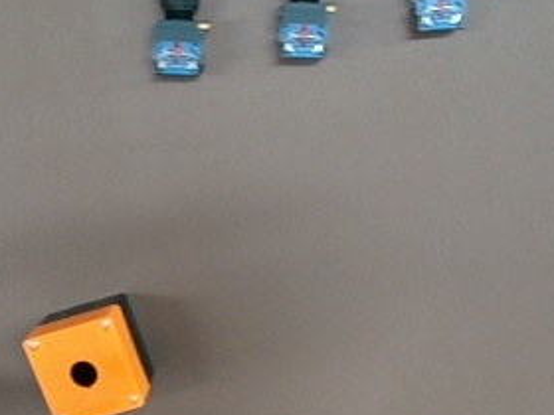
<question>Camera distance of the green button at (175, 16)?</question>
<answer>About 57.1 cm from the camera.</answer>
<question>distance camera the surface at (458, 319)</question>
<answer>63.7 cm from the camera.</answer>
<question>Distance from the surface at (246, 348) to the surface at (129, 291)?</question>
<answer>Somewhere around 10.9 cm.</answer>
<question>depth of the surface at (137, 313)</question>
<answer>63.4 cm or so.</answer>
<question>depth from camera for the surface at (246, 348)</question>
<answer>64.1 cm, roughly.</answer>
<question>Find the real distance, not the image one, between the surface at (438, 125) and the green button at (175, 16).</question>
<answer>Roughly 21.6 cm in a straight line.</answer>
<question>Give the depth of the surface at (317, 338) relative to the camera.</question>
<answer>About 64.0 cm from the camera.</answer>
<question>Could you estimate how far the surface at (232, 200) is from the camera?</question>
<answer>61.7 cm from the camera.</answer>
